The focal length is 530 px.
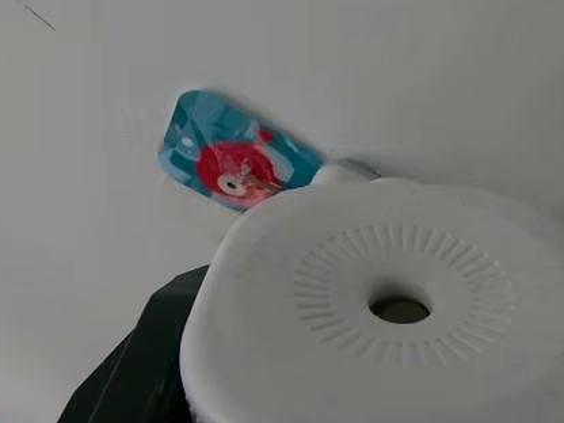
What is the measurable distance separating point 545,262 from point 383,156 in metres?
0.206

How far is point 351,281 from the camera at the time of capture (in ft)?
0.226

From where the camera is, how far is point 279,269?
2.75 inches

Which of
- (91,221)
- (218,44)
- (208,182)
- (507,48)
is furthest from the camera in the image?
(91,221)

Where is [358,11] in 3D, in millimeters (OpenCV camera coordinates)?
(33, -85, 223)

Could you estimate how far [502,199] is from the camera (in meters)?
0.080

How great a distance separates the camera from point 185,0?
250mm

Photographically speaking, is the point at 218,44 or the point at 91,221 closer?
the point at 218,44

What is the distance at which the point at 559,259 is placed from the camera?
0.222 feet

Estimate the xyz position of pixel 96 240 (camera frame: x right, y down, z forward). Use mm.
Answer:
(-141, 22, 423)

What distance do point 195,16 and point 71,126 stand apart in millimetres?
128

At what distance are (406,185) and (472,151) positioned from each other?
0.593 feet

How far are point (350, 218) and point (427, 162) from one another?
0.197m

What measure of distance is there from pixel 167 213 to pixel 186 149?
0.066m

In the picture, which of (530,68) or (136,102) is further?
(136,102)

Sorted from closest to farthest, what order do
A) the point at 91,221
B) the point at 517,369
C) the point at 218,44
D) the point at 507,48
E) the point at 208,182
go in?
the point at 517,369, the point at 507,48, the point at 218,44, the point at 208,182, the point at 91,221

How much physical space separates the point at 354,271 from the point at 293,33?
0.192m

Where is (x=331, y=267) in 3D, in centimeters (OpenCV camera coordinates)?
(0.7, 0.8, 7.1)

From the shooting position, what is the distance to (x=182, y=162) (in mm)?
323

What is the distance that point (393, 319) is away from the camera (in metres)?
0.069

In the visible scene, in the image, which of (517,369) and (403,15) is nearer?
(517,369)

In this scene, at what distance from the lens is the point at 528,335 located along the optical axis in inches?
2.35

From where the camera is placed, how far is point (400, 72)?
23.5cm
